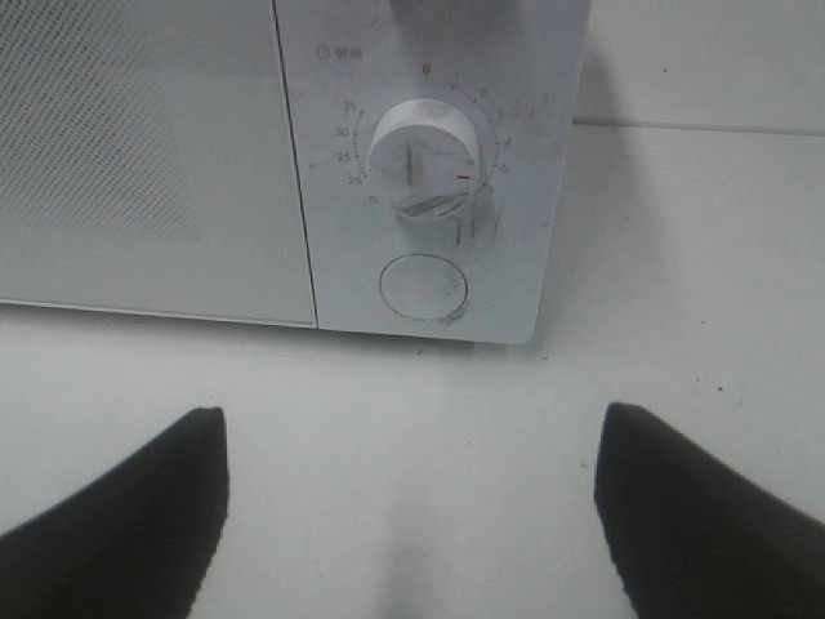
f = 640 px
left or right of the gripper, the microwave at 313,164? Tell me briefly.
Left, that's it.
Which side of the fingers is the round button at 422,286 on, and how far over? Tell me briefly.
Looks like 7 mm to the right.
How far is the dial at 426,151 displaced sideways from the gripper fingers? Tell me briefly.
Something like 6 mm to the right.
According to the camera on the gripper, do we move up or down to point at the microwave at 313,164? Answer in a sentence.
Shift up.
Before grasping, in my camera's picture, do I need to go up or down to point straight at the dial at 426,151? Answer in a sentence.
Go up.
